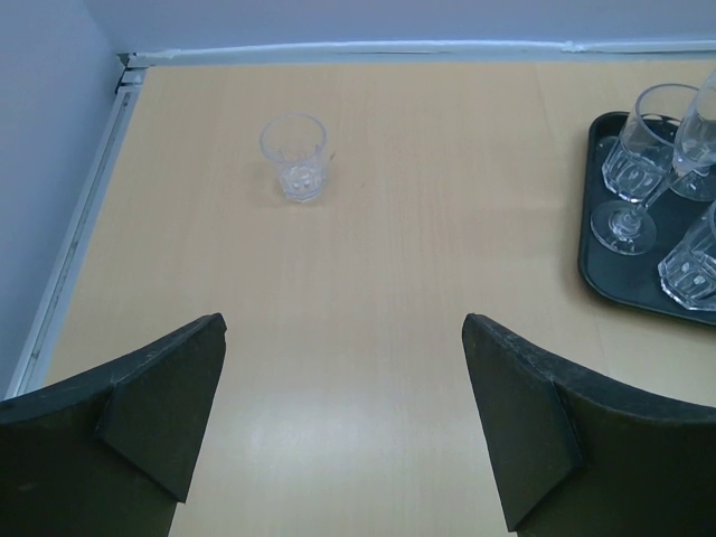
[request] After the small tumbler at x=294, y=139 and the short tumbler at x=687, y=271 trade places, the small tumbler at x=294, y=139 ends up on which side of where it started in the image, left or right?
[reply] Right
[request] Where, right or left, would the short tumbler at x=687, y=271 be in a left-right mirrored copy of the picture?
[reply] Left
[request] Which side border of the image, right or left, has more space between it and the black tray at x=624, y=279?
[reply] Left
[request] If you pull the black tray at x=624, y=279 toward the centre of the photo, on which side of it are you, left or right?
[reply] Left
